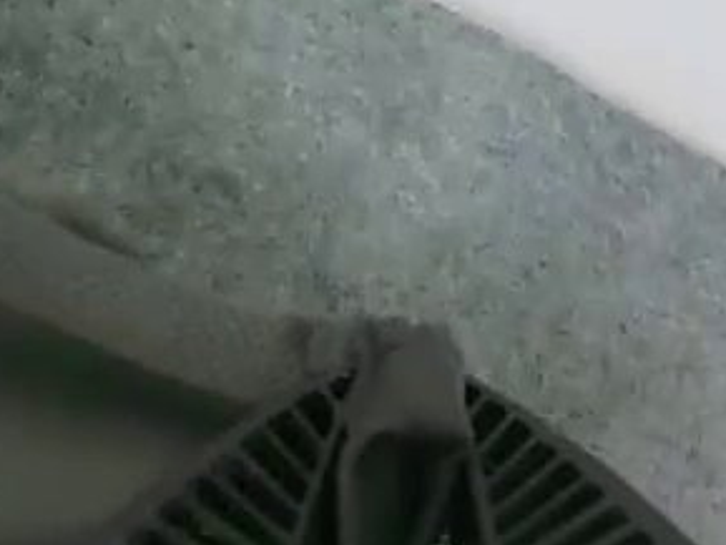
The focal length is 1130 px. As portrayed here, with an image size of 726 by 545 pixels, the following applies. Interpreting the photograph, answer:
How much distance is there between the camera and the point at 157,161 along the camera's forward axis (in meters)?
0.322

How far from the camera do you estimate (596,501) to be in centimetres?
10.7

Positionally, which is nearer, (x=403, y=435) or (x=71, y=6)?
(x=403, y=435)

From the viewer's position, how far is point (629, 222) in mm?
375

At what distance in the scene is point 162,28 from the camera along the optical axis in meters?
0.334

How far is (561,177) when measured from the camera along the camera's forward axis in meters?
0.371

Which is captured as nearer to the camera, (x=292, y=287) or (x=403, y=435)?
(x=403, y=435)

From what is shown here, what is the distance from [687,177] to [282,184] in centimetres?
14.9

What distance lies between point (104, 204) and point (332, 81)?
80 millimetres

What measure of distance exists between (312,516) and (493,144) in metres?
0.268

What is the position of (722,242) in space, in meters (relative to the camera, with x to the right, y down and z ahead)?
(0.126, -0.010, 0.388)

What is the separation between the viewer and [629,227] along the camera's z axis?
0.375 m

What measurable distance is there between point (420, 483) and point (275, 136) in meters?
0.228

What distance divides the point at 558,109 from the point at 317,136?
8.9 centimetres

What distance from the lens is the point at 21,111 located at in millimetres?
312

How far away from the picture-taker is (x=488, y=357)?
342 mm

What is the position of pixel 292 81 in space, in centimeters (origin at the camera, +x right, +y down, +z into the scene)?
(-2.1, -5.8, 34.5)

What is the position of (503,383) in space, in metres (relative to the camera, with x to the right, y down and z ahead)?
(0.042, 0.033, 0.342)

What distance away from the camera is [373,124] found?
0.350m

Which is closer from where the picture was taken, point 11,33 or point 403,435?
point 403,435

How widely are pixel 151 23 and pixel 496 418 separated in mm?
239
